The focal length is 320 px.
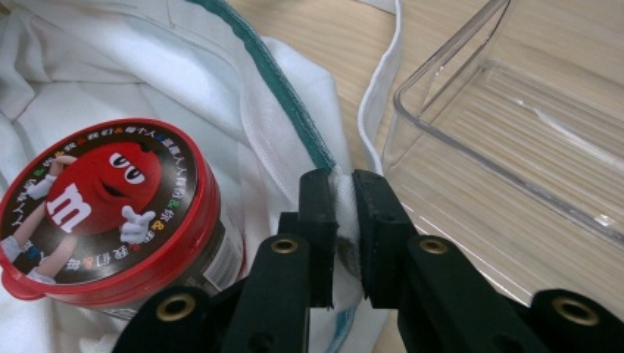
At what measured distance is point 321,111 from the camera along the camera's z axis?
0.171 m

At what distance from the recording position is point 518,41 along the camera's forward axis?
240mm

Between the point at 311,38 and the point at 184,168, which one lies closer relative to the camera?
the point at 184,168

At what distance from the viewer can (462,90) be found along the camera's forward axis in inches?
8.57

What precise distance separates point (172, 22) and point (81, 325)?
0.165 meters

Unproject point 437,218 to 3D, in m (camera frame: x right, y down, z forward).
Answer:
(0.069, 0.023, 0.174)

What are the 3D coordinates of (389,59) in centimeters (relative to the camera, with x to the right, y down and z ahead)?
(5.4, -8.0, 22.0)

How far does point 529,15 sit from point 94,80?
1.106 ft

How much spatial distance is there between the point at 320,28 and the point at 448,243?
228mm

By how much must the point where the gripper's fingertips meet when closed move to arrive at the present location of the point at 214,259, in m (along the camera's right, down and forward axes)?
(-0.045, 0.025, 0.007)

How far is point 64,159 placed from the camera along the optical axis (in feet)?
0.355

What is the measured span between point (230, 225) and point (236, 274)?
21 mm

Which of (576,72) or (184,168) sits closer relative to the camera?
(184,168)

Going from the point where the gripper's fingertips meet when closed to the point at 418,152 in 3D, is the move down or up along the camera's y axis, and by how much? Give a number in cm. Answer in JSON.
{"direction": "up", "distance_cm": 2.1}

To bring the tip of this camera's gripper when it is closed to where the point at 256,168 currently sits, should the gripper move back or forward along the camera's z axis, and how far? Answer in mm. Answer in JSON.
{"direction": "forward", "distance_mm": 69}

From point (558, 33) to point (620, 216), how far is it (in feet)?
0.499

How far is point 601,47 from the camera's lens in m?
0.235

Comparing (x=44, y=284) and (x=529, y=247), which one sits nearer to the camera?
(x=44, y=284)

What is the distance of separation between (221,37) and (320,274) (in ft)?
0.488

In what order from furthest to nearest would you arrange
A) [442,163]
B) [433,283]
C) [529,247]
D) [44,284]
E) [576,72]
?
[576,72]
[442,163]
[529,247]
[44,284]
[433,283]

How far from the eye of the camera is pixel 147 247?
93 mm

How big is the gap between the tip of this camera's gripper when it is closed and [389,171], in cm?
8.6

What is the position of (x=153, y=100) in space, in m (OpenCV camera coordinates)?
(-0.108, -0.052, 0.219)

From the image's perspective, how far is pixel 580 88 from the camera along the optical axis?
21.6cm

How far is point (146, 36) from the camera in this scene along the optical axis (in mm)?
197

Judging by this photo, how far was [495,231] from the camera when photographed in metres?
0.169

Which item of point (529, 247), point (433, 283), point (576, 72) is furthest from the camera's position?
point (576, 72)
